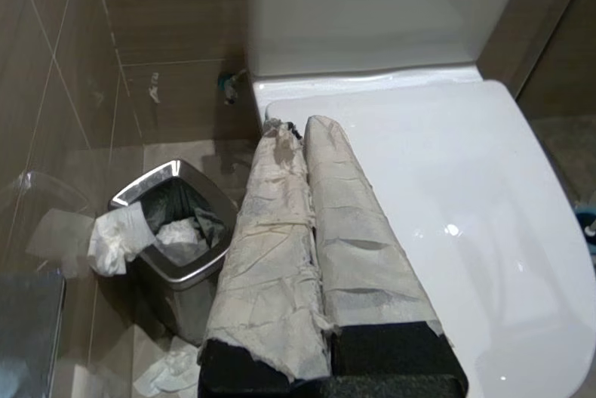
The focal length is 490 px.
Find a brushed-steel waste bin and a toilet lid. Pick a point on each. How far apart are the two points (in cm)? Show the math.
Brushed-steel waste bin: pixel (172, 189), depth ≈ 92.1 cm
Toilet lid: pixel (447, 148), depth ≈ 70.9 cm
Difference in the image plane ≈ 43.9 cm
Depth difference = 92.1 - 70.9 = 21.2 cm
Straight-line distance = √(difference in the image plane² + depth difference²) = √(43.9² + 21.2²) = 48.8 cm
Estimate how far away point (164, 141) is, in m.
1.327
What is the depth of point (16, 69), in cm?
51.3
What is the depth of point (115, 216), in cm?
79.8
